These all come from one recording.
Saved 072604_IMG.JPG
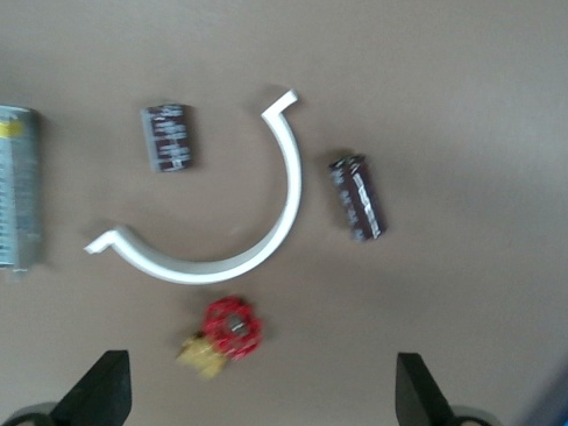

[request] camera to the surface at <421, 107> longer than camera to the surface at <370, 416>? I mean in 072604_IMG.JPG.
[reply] No
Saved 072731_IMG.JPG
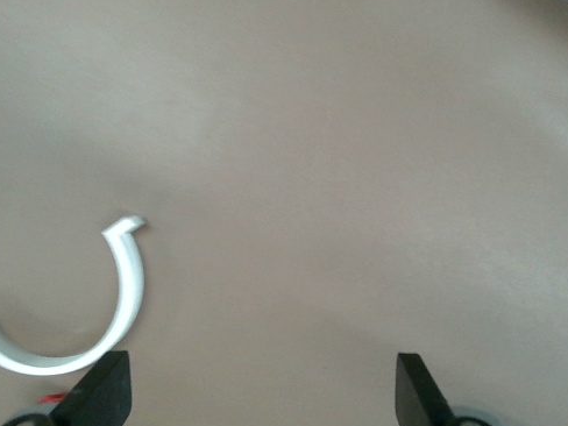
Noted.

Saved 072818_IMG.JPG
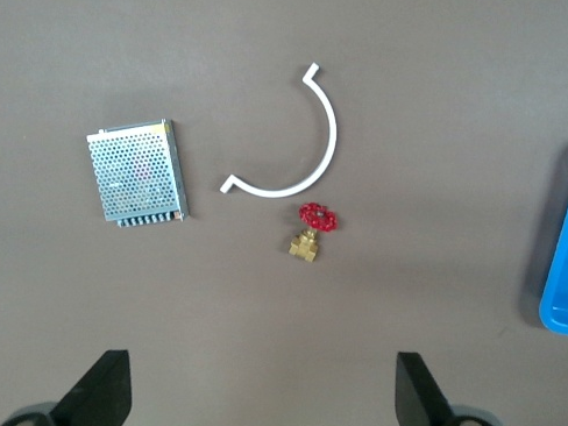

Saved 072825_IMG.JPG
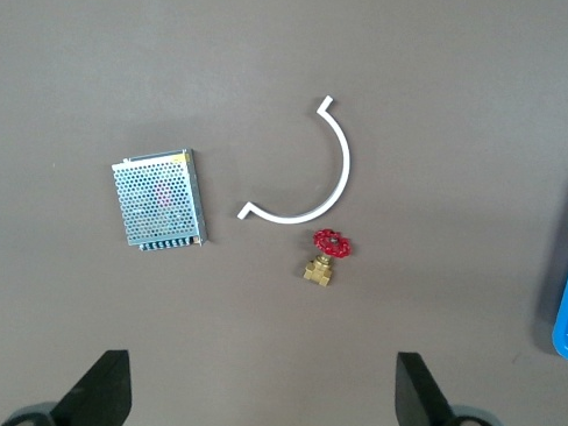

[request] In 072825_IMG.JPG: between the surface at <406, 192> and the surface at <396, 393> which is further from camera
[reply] The surface at <406, 192>
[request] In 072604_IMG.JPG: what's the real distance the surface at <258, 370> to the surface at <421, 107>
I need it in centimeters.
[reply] ~26.7 cm
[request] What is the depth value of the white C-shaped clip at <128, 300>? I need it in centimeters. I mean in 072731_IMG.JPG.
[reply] ~39.5 cm
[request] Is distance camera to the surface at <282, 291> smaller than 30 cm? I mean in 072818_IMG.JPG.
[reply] No
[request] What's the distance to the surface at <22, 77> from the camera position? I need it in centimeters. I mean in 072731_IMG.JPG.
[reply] ~40.7 cm
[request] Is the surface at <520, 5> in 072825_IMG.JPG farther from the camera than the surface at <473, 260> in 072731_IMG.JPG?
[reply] Yes
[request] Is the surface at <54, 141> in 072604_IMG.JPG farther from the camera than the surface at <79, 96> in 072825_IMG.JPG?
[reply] No
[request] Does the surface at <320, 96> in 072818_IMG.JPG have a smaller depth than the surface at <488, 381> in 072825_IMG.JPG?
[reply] Yes
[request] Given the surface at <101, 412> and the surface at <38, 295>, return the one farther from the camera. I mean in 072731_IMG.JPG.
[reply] The surface at <38, 295>
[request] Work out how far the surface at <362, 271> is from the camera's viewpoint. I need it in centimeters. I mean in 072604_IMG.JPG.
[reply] ~38.1 cm
